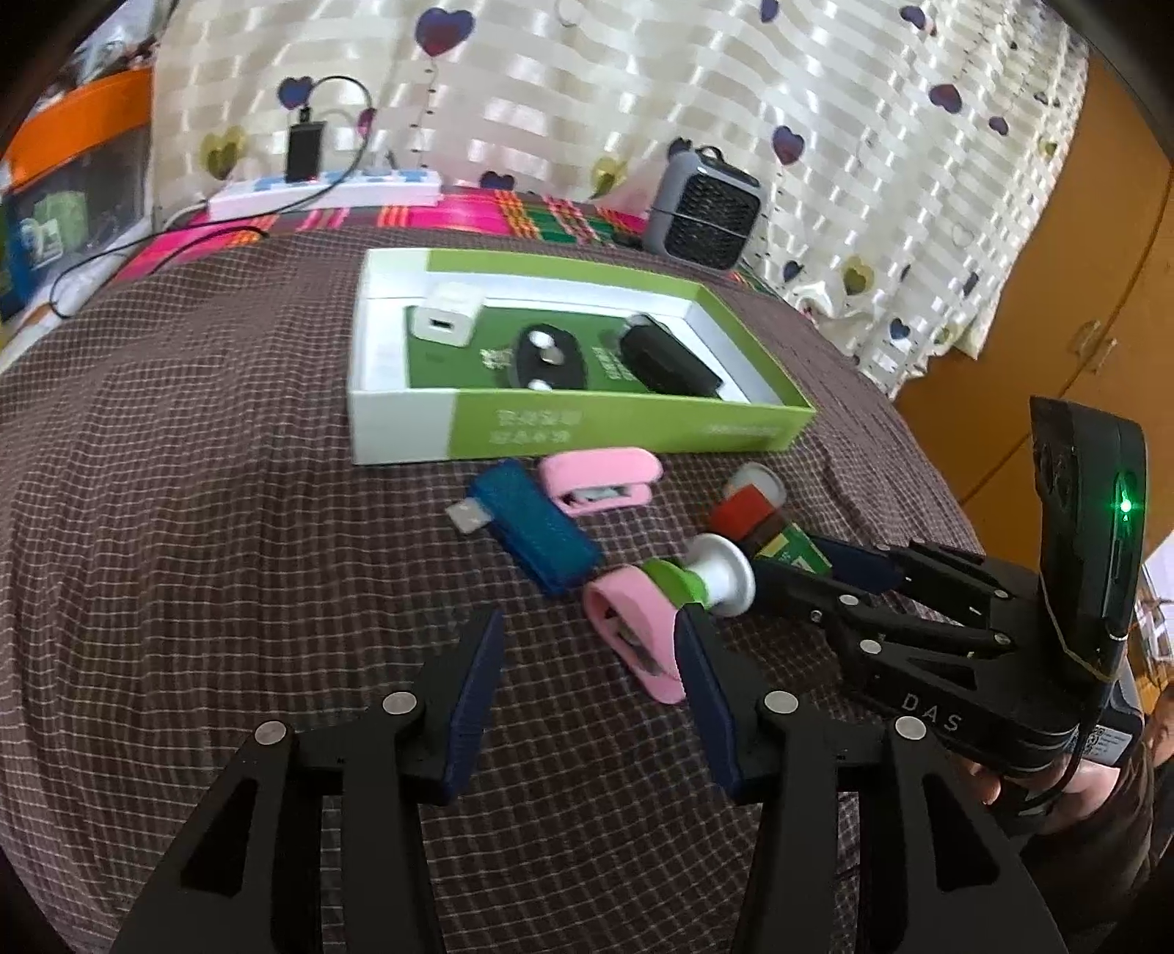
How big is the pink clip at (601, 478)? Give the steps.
Real size ≈ 4.8 cm
Edges: (545, 489), (661, 467)
Size in the image = √((661 - 545)² + (489 - 467)²) = 118 px
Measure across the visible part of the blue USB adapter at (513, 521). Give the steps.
Real size ≈ 5.4 cm
Edges: (473, 479), (576, 587)
Size in the image = √((576 - 473)² + (587 - 479)²) = 149 px
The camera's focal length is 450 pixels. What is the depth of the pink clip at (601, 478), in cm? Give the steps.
Distance = focal length · real size / size in the image = 450 · 4.8 / 118 = 18.3 cm
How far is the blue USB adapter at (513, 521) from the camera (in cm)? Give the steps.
Distance = focal length · real size / size in the image = 450 · 5.4 / 149 = 16.3 cm
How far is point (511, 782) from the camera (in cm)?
11.2
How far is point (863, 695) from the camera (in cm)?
11.0
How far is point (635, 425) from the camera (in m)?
0.20
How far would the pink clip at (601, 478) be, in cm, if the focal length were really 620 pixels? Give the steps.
Distance = focal length · real size / size in the image = 620 · 4.8 / 118 = 25.2 cm
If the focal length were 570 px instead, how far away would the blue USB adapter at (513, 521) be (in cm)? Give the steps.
Distance = focal length · real size / size in the image = 570 · 5.4 / 149 = 20.7 cm
